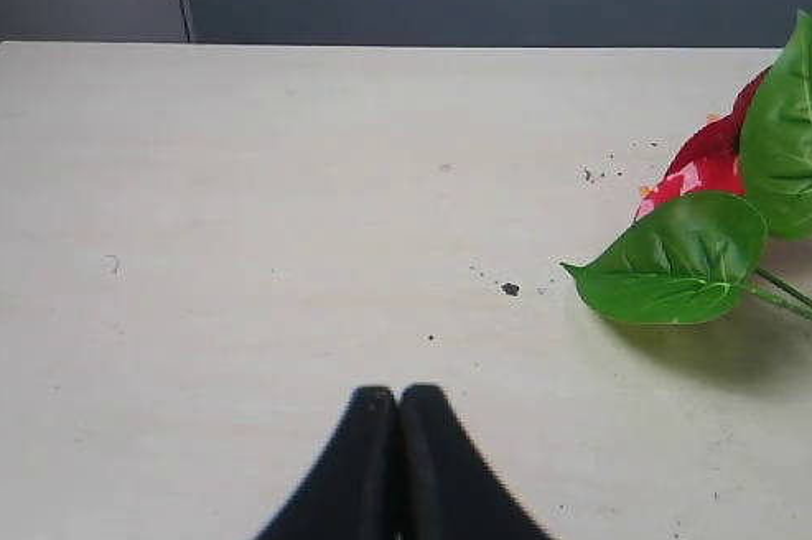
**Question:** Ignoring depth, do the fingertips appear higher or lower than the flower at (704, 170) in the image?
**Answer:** In the image, the fingertips appear lower than the flower at (704, 170).

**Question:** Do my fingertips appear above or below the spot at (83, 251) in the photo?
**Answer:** The fingertips appear below the spot at (83, 251) in the photo.

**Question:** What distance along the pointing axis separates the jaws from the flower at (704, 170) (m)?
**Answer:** I'd say 0.265 m.

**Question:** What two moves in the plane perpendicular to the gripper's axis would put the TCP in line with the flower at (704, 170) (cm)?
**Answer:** Go 14.6 cm to the right and 3.5 cm down.

